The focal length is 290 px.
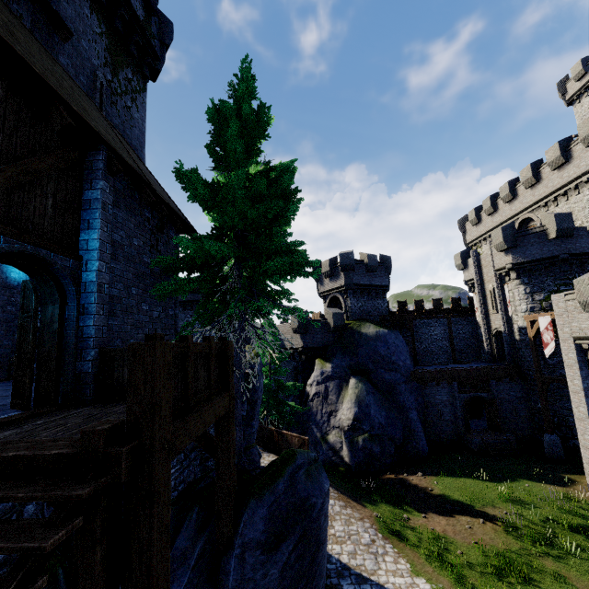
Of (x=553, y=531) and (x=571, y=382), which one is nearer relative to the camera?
(x=553, y=531)

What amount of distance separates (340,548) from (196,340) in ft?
94.3

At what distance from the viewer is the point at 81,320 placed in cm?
634

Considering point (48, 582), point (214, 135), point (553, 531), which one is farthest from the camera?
point (553, 531)

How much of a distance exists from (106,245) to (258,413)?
9647 mm

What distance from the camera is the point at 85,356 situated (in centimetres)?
621

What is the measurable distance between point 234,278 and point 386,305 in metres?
24.8

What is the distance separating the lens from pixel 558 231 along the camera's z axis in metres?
22.2

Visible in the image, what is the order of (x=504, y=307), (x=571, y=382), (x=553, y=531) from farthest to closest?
(x=504, y=307) > (x=571, y=382) > (x=553, y=531)

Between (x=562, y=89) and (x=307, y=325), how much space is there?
1703 inches

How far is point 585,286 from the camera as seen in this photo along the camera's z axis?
15531mm

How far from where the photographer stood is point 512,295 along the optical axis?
83.5 feet

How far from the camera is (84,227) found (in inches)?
263

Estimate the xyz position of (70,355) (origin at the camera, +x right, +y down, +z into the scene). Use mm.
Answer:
(-4506, 1231, 5922)

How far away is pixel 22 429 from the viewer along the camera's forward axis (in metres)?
4.23

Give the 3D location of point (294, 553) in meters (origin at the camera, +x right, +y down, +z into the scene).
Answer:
(-0.01, 5.42, 6.16)

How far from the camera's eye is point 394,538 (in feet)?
43.3

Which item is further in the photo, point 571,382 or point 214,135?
point 571,382

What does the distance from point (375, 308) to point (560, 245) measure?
15336 millimetres

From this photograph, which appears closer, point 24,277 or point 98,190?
point 98,190

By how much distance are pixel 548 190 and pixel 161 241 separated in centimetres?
3125

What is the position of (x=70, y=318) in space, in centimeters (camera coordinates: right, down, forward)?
(-459, 50, 604)

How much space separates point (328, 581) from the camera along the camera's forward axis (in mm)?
11117
